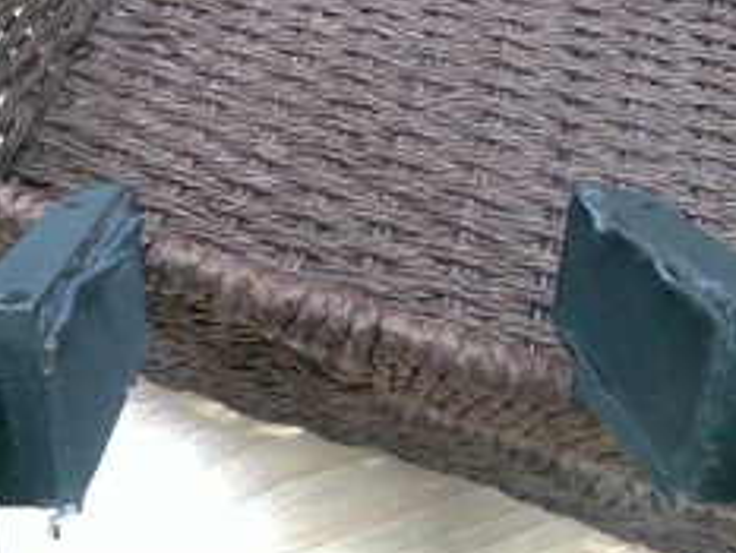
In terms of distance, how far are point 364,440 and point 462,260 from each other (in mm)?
69

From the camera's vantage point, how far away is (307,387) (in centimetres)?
16.1

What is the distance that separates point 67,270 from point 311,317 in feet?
0.164

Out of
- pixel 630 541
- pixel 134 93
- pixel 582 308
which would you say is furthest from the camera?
pixel 134 93

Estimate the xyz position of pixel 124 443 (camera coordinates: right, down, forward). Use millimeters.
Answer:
(-74, 51, 205)

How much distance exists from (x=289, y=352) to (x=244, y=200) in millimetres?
111

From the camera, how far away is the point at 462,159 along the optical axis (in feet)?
0.810

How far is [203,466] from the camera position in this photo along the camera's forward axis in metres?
0.204

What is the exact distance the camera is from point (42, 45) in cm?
24.3

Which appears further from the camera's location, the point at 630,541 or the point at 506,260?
the point at 506,260

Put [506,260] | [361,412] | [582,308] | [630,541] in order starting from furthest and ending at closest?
[506,260] → [630,541] → [361,412] → [582,308]

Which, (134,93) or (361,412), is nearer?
(361,412)

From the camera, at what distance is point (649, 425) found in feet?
0.289

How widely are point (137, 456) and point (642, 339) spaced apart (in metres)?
0.162

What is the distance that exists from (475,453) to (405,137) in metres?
0.122

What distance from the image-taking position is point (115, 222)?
95 mm

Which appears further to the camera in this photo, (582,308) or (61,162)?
(61,162)

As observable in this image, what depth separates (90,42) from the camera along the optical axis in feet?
0.867

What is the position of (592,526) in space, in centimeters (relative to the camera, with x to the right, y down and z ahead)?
(6.2, 7.0, 20.1)

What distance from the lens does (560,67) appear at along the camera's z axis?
0.865 ft

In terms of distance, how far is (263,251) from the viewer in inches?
9.11

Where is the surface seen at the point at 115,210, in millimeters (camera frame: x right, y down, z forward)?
(-37, -10, 97)
